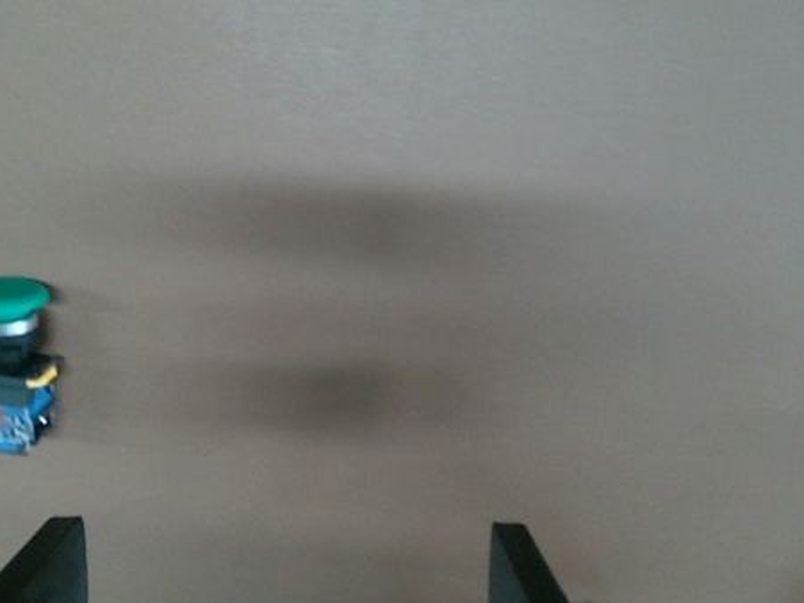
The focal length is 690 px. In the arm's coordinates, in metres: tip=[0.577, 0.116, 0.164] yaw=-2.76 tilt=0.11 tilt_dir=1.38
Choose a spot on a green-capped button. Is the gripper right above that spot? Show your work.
Green-capped button: pixel (0, 298)
Where the gripper would land: (334, 340)
Error right in the picture ≈ -0.147 m
Error up in the picture ≈ 0.026 m
Picture right, in the arm's axes = (cos(yaw), sin(yaw)) = (cos(-2.76), sin(-2.76)) = (-0.928, -0.372)
Picture up, in the arm's axes = (-sin(yaw), cos(yaw)) = (0.372, -0.928)
Move = error right * picture right + error up * picture up = -0.147 * (-0.928, -0.372) + 0.026 * (0.372, -0.928) = (0.146, 0.031) m
Goal = tip + move = (0.577, 0.116) + (0.146, 0.031) = (0.723, 0.147) m
Distance to move = sqrt(0.146^2 + 0.031^2) = 0.149 m
Lined up (within 0.02 m)? 0.149 >= 0.02, so no
